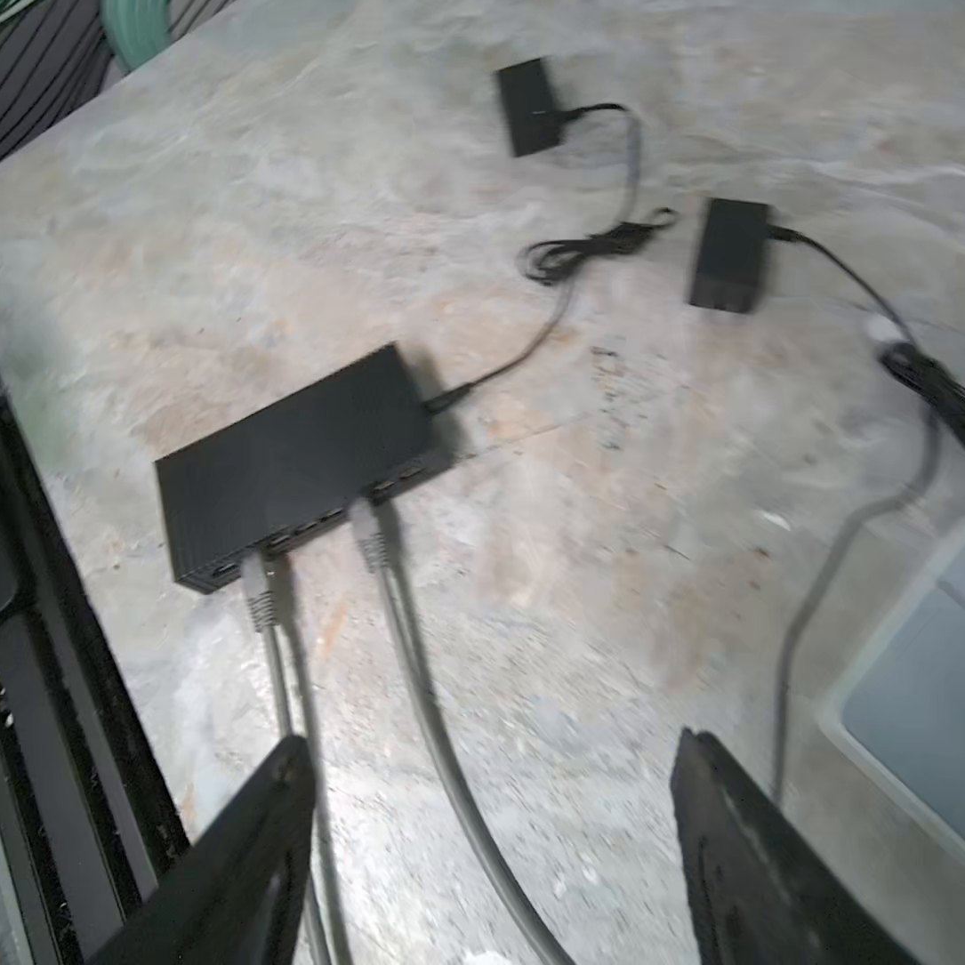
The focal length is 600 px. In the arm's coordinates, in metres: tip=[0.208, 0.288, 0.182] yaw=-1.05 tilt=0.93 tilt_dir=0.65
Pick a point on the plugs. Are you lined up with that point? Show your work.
Plugs: at (378, 534)
Where the gripper would land if lowered straight down: (559, 744)
Offset right in the image ≈ -0.081 m
Offset up in the image ≈ 0.084 m
Image right, in the arm's axes = (cos(yaw), sin(yaw)) = (cos(-1.05), sin(-1.05)) = (0.498, -0.867)
Image up, in the arm's axes = (-sin(yaw), cos(yaw)) = (0.867, 0.498)
Move = offset right · image right + offset up · image up = -0.081 · (0.498, -0.867) + 0.084 · (0.867, 0.498) = (0.032, 0.112) m
Target = tip + move = (0.208, 0.288) + (0.032, 0.112) = (0.240, 0.400) m
Length of the move = √(0.032² + 0.112²) = 0.116 m
Lined up (within 0.02 m)? 0.116 ≥ 0.02, so no
